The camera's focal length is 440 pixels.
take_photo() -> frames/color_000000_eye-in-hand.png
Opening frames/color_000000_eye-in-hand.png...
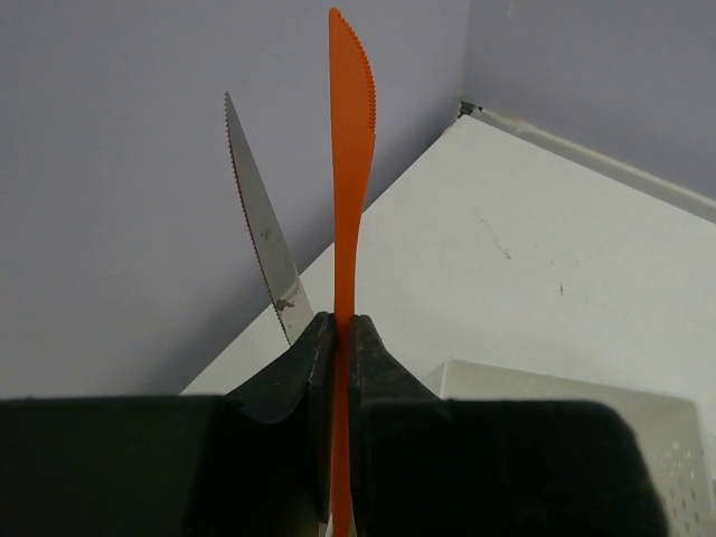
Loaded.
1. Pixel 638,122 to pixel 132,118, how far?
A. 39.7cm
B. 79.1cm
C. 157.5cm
A
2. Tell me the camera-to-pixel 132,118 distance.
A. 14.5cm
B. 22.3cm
B
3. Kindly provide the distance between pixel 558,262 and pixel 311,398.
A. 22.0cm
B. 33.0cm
B
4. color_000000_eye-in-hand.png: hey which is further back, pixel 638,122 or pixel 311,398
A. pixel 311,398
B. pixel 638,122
B
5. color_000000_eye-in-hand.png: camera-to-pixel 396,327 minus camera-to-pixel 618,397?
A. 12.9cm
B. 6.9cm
A
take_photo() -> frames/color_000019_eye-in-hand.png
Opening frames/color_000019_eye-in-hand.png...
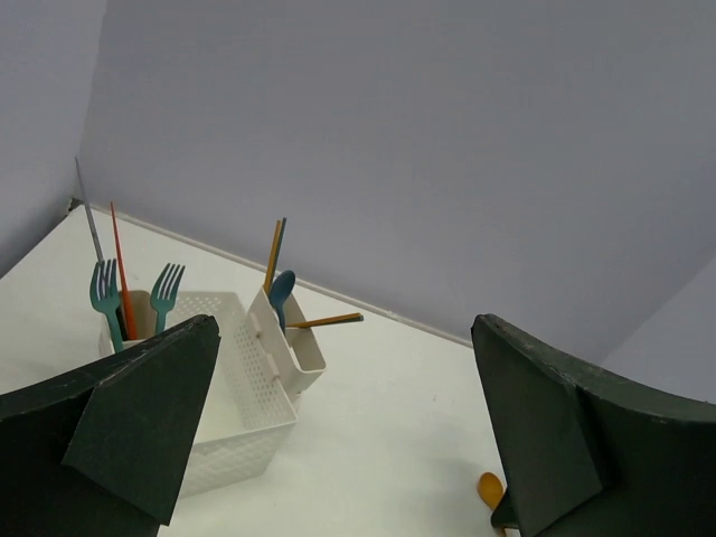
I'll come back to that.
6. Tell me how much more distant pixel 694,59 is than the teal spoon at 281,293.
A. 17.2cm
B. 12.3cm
A
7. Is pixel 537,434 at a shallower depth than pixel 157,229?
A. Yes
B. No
A
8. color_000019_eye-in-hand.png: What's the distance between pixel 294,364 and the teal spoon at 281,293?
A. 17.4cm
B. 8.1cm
B
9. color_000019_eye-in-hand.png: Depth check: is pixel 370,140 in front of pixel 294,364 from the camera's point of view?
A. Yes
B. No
B
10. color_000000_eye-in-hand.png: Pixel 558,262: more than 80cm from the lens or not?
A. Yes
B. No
B
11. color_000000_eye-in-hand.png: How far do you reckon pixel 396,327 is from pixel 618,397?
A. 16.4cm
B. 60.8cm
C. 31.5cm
A
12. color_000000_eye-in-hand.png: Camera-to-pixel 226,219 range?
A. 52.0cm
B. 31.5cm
B
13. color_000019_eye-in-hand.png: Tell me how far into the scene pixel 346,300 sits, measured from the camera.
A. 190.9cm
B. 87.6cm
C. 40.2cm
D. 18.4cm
B
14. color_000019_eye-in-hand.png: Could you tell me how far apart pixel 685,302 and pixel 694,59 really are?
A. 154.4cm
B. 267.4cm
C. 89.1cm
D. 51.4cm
D
